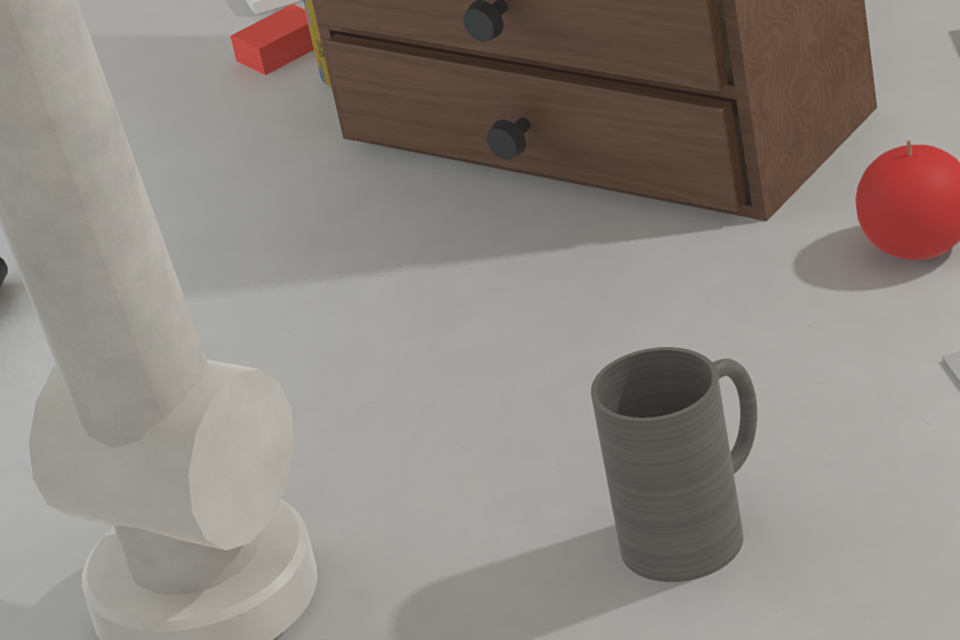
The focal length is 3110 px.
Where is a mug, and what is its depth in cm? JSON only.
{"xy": [673, 459], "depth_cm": 168.6}
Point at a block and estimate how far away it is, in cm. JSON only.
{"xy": [273, 40], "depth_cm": 232.2}
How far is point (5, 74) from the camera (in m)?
1.536
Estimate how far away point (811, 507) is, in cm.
176.8
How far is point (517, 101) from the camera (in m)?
2.086
